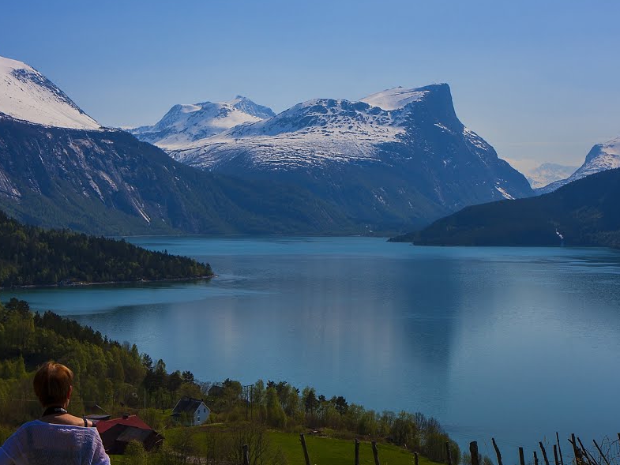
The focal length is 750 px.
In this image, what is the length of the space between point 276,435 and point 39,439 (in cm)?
3406

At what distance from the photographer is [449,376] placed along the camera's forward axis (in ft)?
181

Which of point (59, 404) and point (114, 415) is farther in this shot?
point (114, 415)

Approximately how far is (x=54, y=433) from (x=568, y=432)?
132 ft

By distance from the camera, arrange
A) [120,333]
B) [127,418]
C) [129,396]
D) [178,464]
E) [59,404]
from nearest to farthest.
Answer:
1. [59,404]
2. [178,464]
3. [127,418]
4. [129,396]
5. [120,333]

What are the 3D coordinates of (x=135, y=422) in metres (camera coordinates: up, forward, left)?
(-8.48, 33.41, 7.78)

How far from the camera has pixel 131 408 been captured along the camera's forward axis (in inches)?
1723

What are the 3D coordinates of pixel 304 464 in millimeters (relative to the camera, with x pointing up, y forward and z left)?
(-9811, 31945, 240)

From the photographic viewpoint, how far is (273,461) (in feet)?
92.5

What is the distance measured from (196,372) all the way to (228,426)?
68.4 ft

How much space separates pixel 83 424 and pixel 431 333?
223 ft

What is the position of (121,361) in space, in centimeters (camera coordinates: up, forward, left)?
(-890, 5176, 1305)

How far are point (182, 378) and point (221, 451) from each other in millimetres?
22054

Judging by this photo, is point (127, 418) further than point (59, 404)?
Yes

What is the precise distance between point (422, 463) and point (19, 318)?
35552 millimetres

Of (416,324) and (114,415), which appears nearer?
(114,415)

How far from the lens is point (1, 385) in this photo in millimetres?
40082

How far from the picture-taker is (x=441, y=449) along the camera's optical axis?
118 ft

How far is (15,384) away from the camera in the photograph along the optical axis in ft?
134

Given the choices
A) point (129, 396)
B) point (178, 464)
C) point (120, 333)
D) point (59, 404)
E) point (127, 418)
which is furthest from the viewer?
point (120, 333)

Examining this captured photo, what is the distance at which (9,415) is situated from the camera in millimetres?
37393

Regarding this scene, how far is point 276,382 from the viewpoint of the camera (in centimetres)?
5154

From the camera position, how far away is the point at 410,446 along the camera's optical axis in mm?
37396
